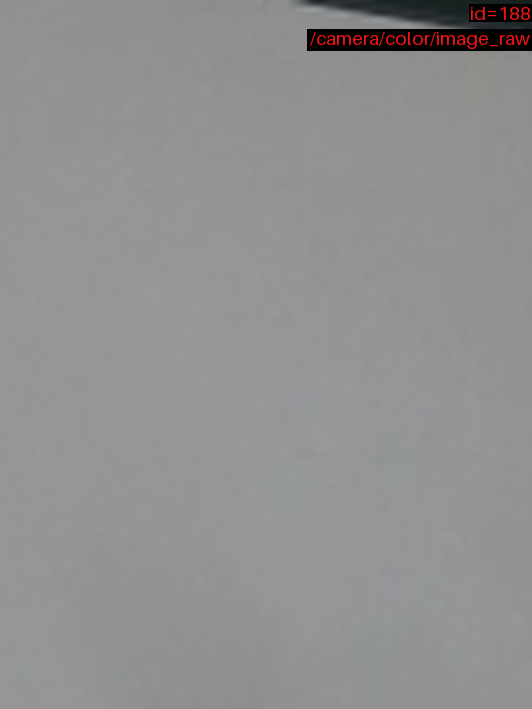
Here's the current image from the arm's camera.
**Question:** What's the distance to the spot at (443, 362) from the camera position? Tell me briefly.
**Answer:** The depth is 238 mm.

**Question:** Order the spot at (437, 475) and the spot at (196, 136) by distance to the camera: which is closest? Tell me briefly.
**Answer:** The spot at (437, 475) is nearer.

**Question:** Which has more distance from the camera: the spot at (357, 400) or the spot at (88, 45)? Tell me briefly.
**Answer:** The spot at (88, 45) is more distant.

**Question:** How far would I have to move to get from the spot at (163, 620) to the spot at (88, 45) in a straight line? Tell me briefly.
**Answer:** My estimate is 166 mm.

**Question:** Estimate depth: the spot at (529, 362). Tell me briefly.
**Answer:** About 229 mm.

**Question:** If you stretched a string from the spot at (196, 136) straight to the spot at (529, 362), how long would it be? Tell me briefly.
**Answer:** 110 mm or so.

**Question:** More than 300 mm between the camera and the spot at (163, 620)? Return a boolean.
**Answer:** false

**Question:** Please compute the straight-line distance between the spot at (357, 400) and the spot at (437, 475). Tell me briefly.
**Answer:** Around 26 mm, point to point.

